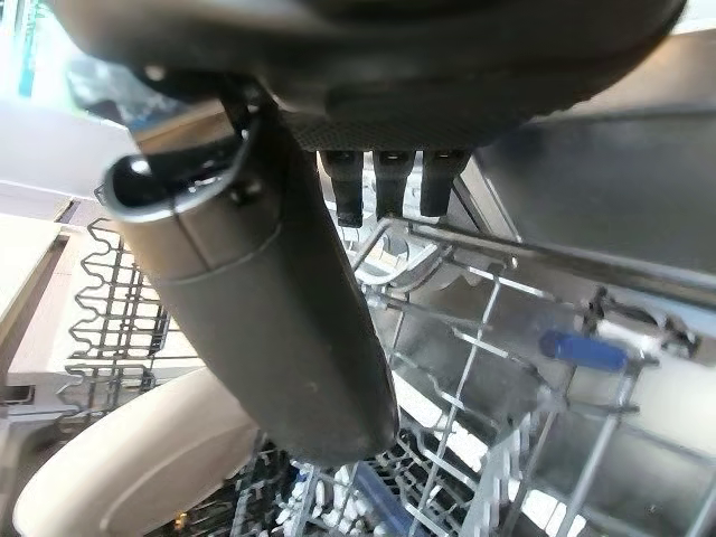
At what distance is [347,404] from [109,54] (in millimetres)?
76

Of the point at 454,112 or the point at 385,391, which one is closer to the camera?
the point at 454,112

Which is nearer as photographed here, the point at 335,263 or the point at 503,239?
the point at 335,263

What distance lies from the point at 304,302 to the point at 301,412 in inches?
1.26

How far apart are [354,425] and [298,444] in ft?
0.053

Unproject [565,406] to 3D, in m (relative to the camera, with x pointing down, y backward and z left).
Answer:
(0.071, -0.190, -0.115)

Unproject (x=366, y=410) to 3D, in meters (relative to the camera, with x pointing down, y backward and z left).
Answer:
(0.033, -0.085, -0.002)

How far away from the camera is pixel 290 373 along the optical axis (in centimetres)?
7.2

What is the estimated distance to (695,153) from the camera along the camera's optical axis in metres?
0.159

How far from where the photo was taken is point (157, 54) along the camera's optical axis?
44 mm

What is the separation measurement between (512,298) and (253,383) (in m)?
0.219

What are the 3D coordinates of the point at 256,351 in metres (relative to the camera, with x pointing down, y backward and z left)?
(0.014, -0.067, 0.020)

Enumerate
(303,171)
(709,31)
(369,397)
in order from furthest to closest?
(709,31)
(369,397)
(303,171)

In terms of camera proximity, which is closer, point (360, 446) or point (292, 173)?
point (292, 173)

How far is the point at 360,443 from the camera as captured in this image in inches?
3.51

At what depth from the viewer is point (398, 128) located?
2.62 inches

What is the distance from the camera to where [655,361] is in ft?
0.732

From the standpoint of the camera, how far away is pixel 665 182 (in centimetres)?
17.1

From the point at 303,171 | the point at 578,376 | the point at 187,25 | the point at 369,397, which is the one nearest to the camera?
the point at 187,25

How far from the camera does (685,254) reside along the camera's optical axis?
0.176 metres

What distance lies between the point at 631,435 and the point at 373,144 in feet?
0.708

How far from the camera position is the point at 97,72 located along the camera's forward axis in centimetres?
4.4
